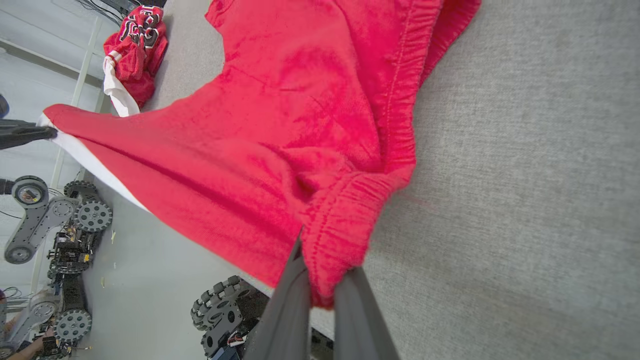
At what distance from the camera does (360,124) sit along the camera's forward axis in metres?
0.14

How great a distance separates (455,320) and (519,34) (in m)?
0.15

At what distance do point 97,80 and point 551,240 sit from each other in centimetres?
308.2

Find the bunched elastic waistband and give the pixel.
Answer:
[345, 225]

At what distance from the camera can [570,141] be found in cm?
10.6

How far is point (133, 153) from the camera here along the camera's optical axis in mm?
186

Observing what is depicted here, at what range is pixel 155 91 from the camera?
40.3cm

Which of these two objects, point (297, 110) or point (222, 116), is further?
point (222, 116)

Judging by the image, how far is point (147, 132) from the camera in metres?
0.21

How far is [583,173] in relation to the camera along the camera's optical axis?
103 millimetres

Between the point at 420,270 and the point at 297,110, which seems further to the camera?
the point at 297,110

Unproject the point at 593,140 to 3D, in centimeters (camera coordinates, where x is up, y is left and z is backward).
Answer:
(2.6, -12.0, -10.1)

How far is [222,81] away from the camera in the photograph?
231mm

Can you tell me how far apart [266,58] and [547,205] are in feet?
0.70

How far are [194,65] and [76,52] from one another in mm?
2713

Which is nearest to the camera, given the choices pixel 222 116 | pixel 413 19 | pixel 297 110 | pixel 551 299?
pixel 551 299

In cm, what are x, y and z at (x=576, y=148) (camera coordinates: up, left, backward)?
(2.3, -11.5, -10.5)

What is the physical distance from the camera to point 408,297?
0.14 m
